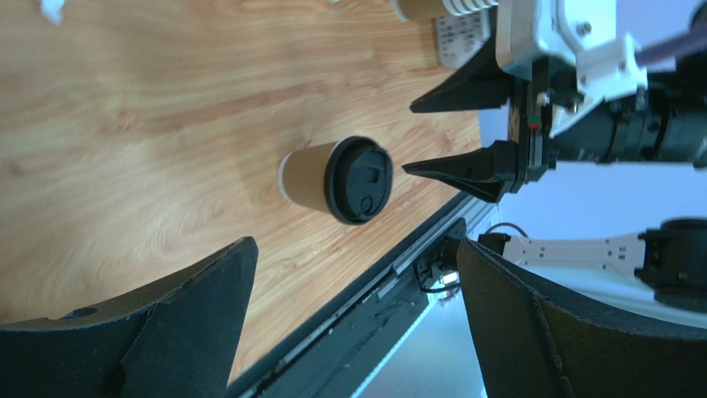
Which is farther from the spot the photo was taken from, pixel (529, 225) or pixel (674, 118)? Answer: pixel (529, 225)
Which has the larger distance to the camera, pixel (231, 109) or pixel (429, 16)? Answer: pixel (429, 16)
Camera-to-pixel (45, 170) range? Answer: 25.0 cm
